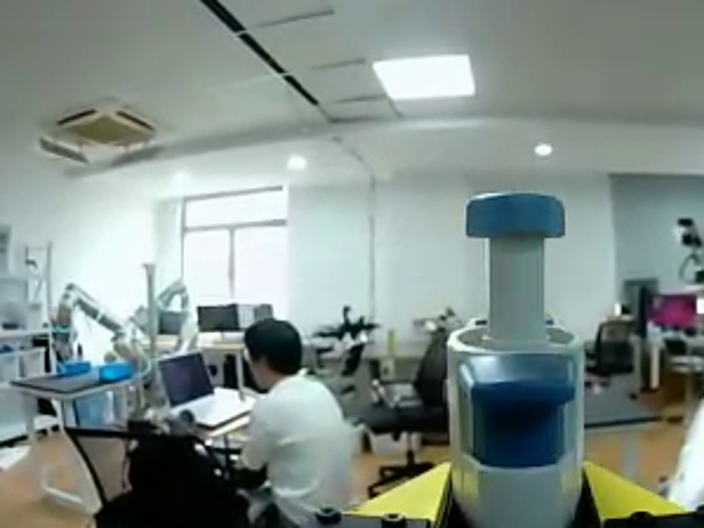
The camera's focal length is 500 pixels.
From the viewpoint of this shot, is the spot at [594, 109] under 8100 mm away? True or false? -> True
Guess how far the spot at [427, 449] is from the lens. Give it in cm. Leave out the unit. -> 371.4
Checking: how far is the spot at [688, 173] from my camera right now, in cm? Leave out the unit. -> 459.9
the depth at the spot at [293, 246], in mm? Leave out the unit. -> 5644
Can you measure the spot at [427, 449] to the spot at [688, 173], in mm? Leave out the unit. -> 4128
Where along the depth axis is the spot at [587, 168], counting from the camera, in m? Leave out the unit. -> 4.781
